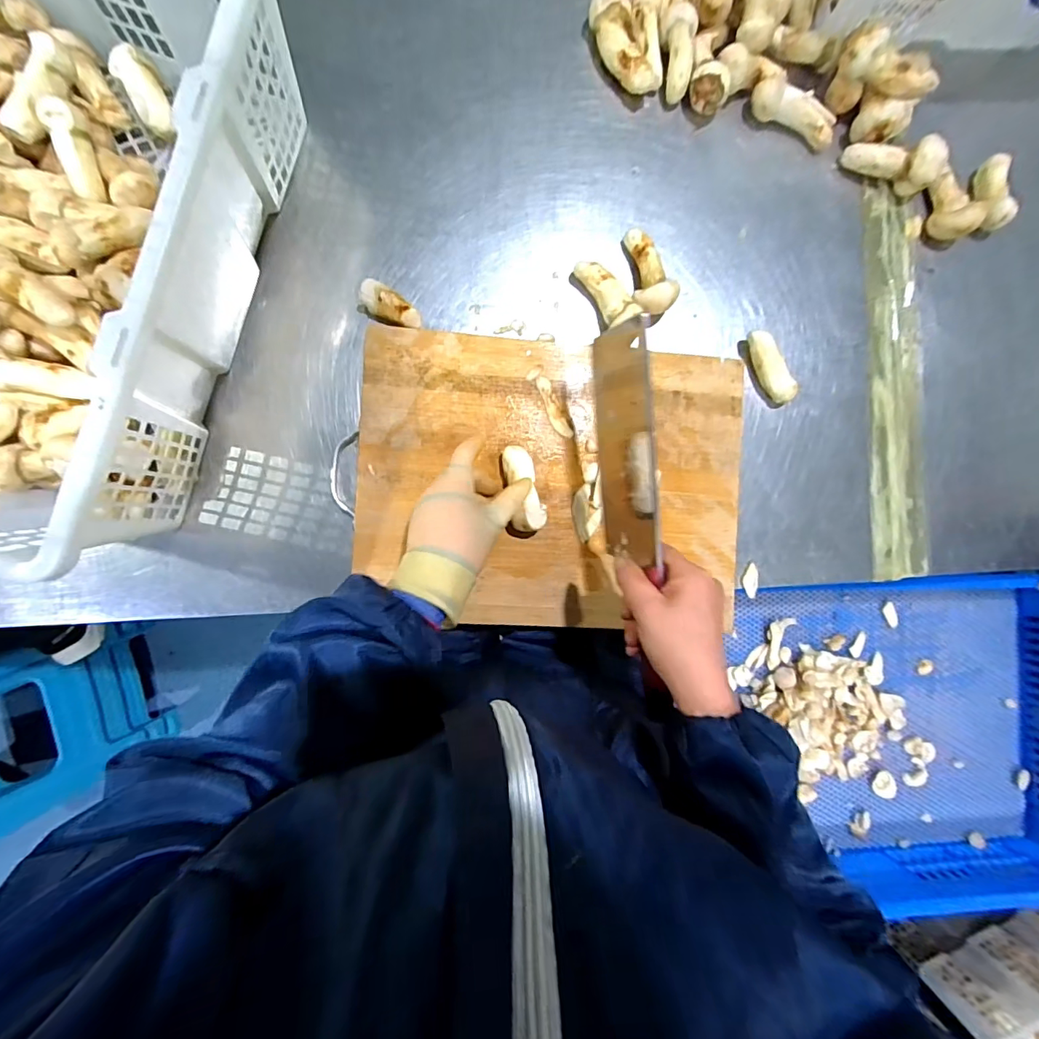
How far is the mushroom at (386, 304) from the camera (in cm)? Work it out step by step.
Opposite edges: (358, 289), (421, 327)
Actual size: about 7.1 cm
Apparent size = sqrt((421 - 358)^2 + (327 - 289)^2) = 74 px
Focal length: about 480 px
Distance = focal length * actual size / apparent size = 480 * 7.1 / 74 = 46.1 cm
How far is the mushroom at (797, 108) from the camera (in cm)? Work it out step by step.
Opposite edges: (752, 89), (833, 134)
Actual size: about 9.8 cm
Apparent size = sqrt((833 - 752)^2 + (134 - 89)^2) = 93 px
Distance = focal length * actual size / apparent size = 480 * 9.8 / 93 = 50.6 cm
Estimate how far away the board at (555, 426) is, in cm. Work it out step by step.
Opposite edges: (355, 477), (739, 477)
Actual size: about 38.1 cm
Apparent size = 739 - 355 = 384 px
Distance = focal length * actual size / apparent size = 480 * 38.1 / 384 = 47.6 cm
